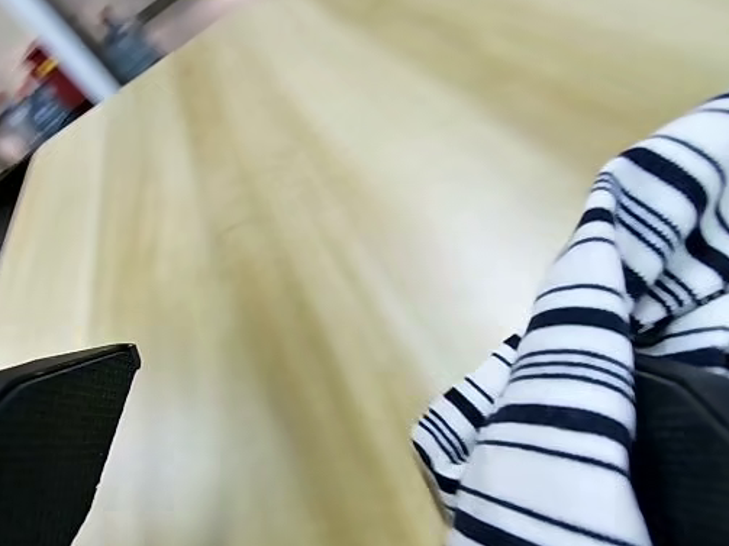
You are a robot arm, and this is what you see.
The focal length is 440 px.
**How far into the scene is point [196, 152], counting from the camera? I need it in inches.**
Around 12.3 inches.

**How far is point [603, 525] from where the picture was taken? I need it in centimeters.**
Around 6.1 centimeters.

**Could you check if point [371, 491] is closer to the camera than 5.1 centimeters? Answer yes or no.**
No.

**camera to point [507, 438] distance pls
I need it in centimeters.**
Around 7.5 centimeters.

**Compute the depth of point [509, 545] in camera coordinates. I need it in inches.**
Around 2.6 inches.

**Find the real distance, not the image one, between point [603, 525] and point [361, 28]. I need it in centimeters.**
Around 33.1 centimeters.

